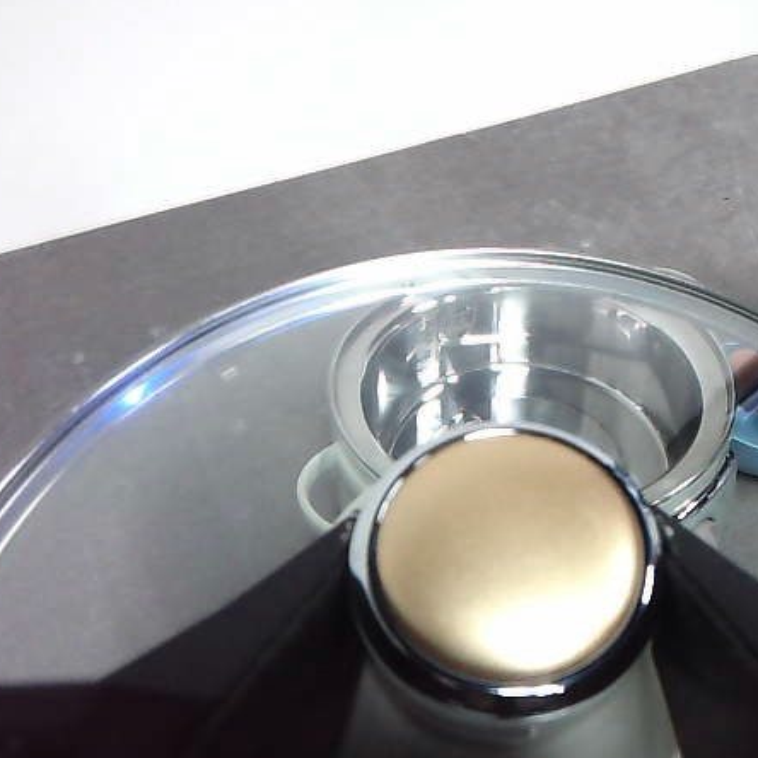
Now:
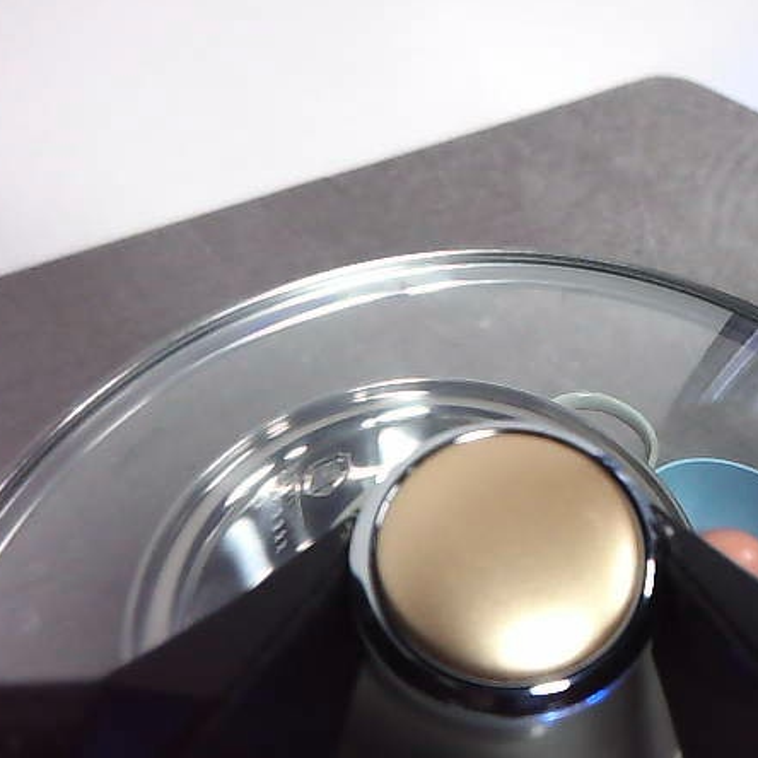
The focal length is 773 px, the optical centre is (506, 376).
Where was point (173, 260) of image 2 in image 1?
[337, 193]
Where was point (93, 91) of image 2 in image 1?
[287, 53]
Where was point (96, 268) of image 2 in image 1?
[279, 197]
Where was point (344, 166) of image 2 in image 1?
[475, 126]
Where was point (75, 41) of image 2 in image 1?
[278, 12]
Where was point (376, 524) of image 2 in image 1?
moved
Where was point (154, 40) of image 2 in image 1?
[335, 12]
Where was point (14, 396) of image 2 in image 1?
[222, 283]
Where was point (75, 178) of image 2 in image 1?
[268, 124]
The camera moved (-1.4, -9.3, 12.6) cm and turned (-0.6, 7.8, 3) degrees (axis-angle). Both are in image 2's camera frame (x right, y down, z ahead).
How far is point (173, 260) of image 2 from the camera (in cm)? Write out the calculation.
Same point in image 1: (337, 193)
Lens distortion: small
Corrected for the turn = (337, 193) rotated by (0.6, -7.8, -3) degrees = (212, 189)
Parallax in y = 189 − 260 = -71 px
Pixels from centre = 189 − 376 = -187 px
Depth = (focal length × move down − pixels from centre × move ahead) ÷ parallax = (773 × (-9.3) − (-187) × 12.6) ÷ (-71) = (-7188.9 − (-2356.2)) ÷ (-71) = -4832.7 ÷ (-71) = 68.1 cm
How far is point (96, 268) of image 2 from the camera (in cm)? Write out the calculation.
Same point in image 1: (279, 197)
Lens distortion: small
Corrected for the turn = (279, 197) rotated by (0.6, -7.8, -3) degrees = (148, 194)
Parallax in y = 194 − 268 = -74 px
Pixels from centre = 194 − 376 = -182 px
Depth = (focal length × move down − pixels from centre × move ahead) ÷ parallax = (773 × (-9.3) − (-182) × 12.6) ÷ (-74) = (-7188.9 − (-2293.2)) ÷ (-74) = -4895.7 ÷ (-74) = 66.2 cm
